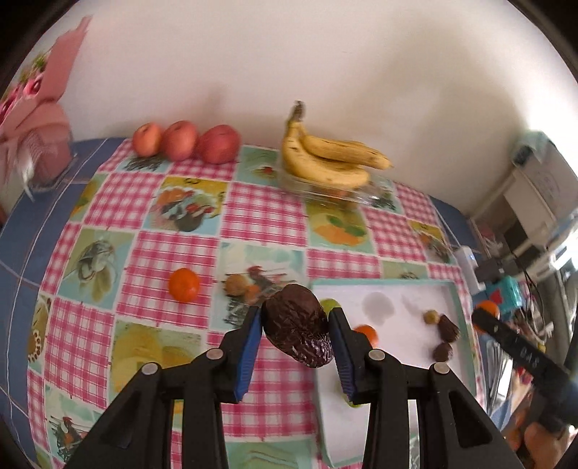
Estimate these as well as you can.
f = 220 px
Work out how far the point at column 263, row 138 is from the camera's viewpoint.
Around 424 millimeters

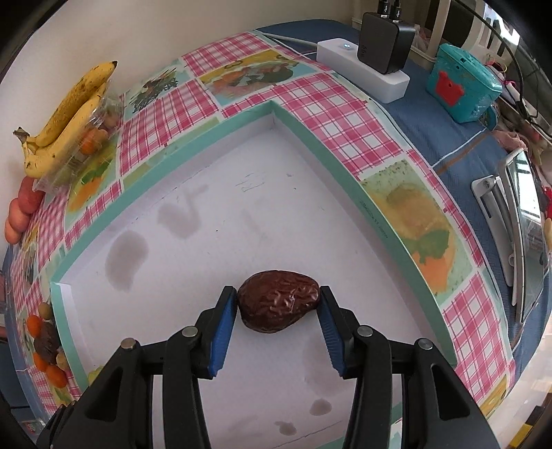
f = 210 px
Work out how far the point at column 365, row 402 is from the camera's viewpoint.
Around 42 millimeters

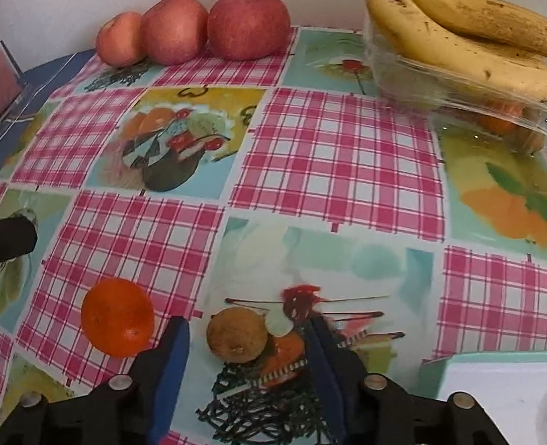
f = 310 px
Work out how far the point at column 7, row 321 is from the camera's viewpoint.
Around 152 millimeters

